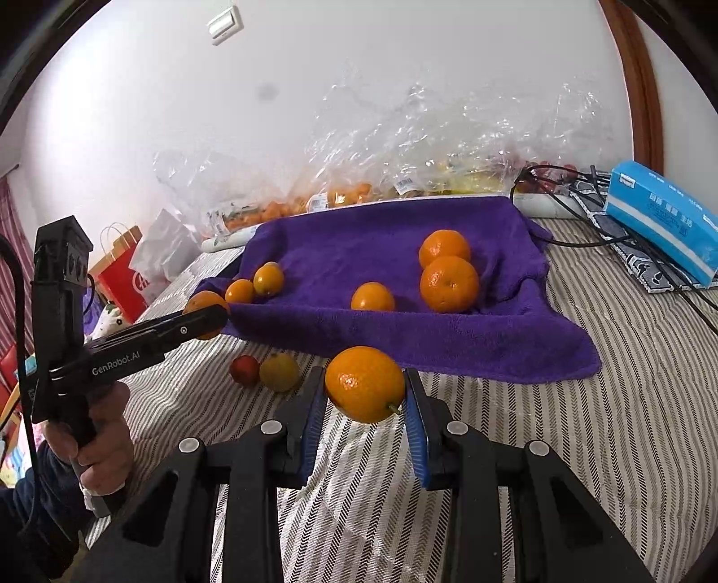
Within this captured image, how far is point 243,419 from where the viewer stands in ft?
0.572

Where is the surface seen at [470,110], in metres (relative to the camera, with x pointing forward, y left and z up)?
(0.314, -0.158, 0.292)

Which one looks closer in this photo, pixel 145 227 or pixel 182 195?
pixel 182 195

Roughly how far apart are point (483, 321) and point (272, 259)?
29.7 cm

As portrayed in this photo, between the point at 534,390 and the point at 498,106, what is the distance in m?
0.393

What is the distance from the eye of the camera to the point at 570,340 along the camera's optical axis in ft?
0.421

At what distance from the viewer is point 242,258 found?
340mm

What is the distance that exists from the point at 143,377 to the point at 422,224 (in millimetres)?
389

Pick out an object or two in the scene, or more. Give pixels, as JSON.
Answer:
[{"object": "red bag", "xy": [120, 278]}]

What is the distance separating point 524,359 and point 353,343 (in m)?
0.111

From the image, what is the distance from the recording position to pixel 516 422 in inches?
4.92

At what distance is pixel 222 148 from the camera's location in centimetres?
51.0

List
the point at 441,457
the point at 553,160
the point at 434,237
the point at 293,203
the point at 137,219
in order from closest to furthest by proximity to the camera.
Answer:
the point at 441,457
the point at 434,237
the point at 553,160
the point at 293,203
the point at 137,219

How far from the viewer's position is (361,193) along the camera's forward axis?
42.5 cm

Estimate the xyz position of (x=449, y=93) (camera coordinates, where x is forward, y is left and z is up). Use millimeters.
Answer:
(354, -145, 362)

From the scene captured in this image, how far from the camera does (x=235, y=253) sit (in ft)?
1.532

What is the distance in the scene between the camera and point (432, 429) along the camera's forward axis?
0.078 metres

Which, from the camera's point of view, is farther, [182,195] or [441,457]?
[182,195]
